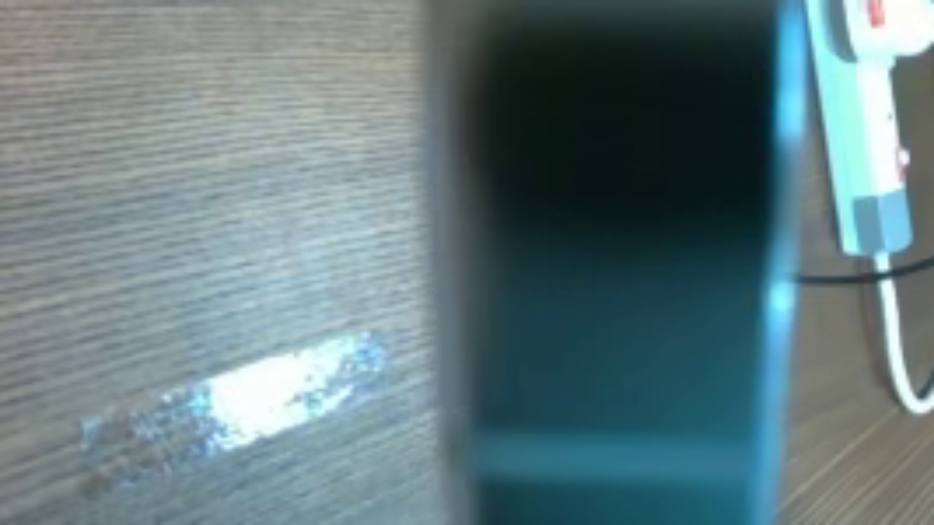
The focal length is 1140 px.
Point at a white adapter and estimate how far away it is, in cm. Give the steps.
Pixel: (869, 8)
Edge pixels: (816, 63), (924, 48)
Apparent size = √((924 - 816)² + (63 - 48)²) = 109 px
True size ≈ 5.4 cm
Distance from the camera = focal length · true size / apparent size = 1140 · 5.4 / 109 = 56.5 cm
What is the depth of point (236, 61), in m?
0.28
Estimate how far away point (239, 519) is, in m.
0.26
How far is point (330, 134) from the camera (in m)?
0.30
